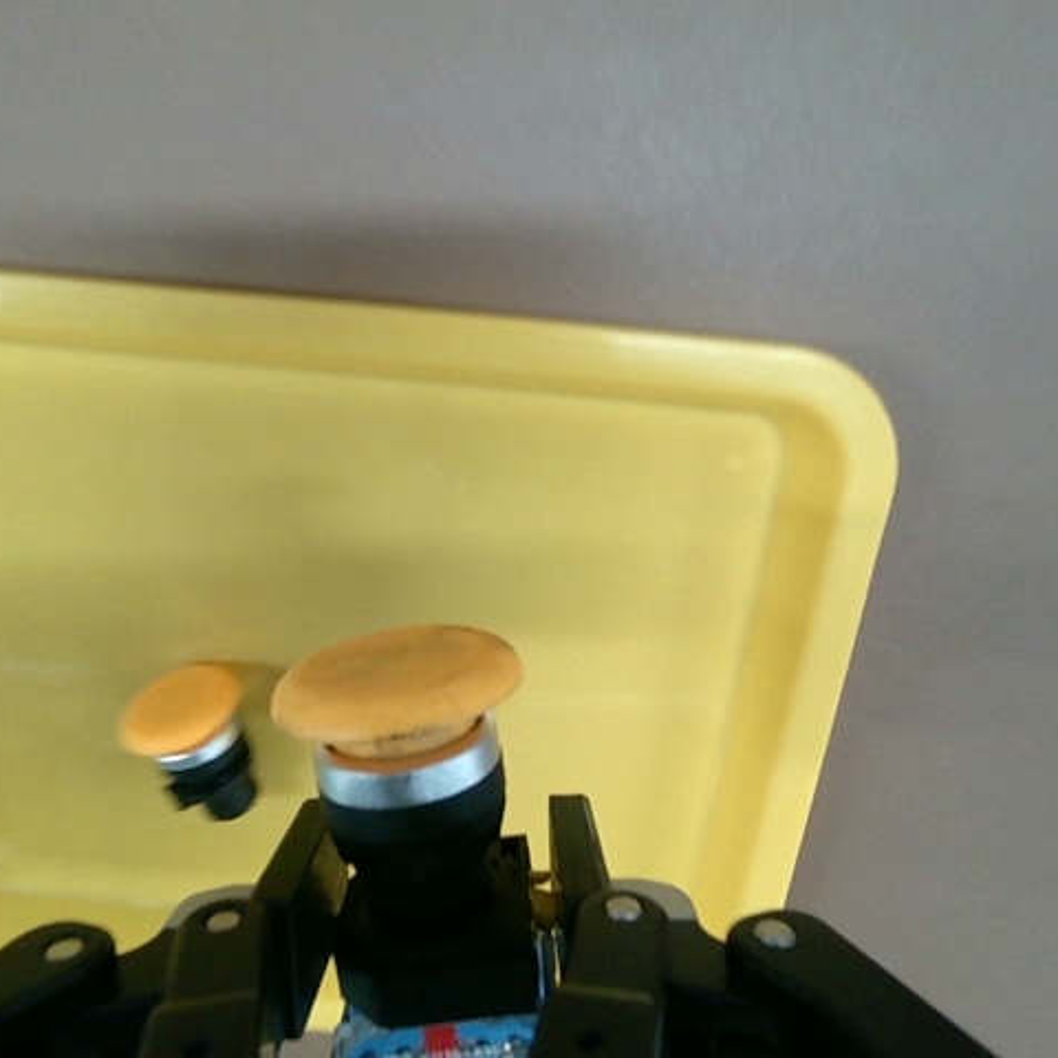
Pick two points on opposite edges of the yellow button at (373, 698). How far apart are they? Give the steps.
Physical size ≈ 3.9 cm
Opposite edges: (276, 720), (522, 665)
Apparent size = sqrt((522 - 276)^2 + (720 - 665)^2) = 252 px
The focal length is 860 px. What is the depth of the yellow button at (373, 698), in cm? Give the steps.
Distance from the camera = focal length * physical size / apparent size = 860 * 3.9 / 252 = 13.3 cm
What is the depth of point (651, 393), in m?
0.25
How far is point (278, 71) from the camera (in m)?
0.23
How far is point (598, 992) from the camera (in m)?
0.09
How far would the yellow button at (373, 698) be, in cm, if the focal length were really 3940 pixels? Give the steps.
Distance from the camera = focal length * physical size / apparent size = 3940 * 3.9 / 252 = 61.0 cm
